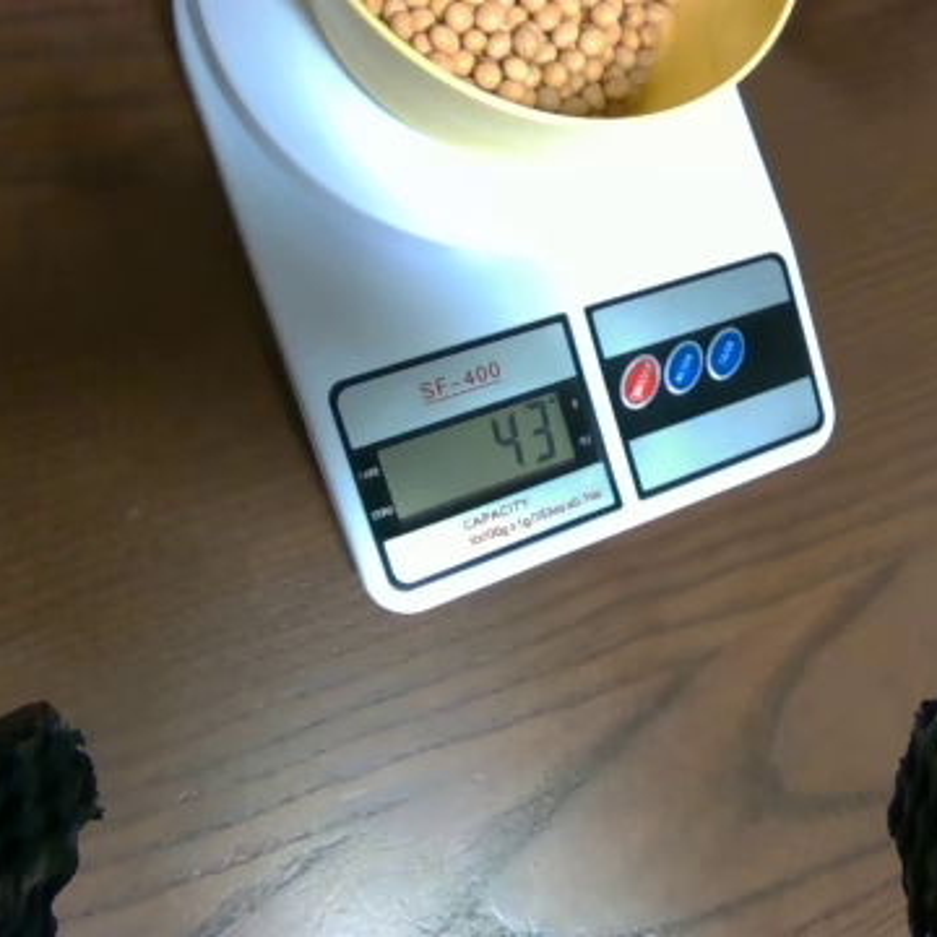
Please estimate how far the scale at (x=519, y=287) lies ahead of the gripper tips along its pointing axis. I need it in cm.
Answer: approximately 15.1 cm
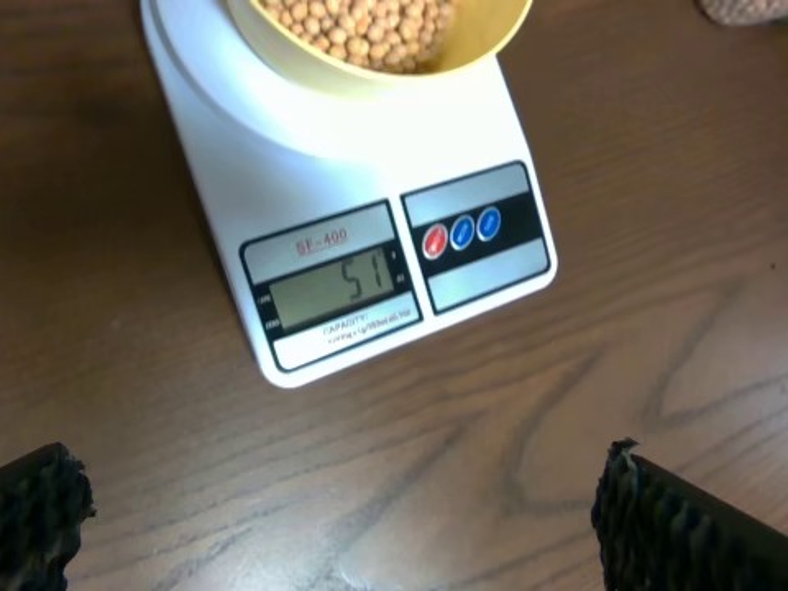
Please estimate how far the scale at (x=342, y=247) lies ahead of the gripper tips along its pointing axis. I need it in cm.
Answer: approximately 13.7 cm
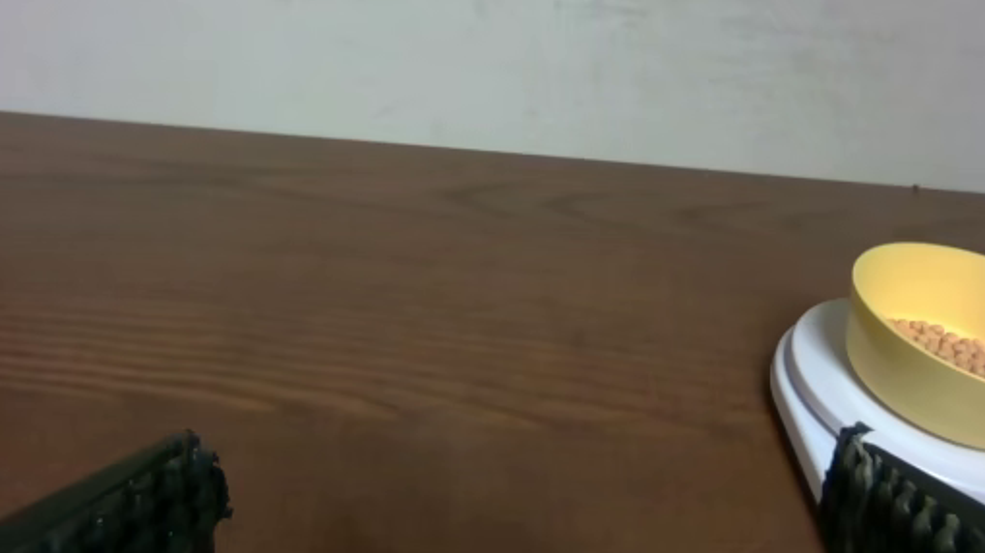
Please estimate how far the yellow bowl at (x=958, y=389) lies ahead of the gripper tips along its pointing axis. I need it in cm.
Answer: approximately 13.8 cm
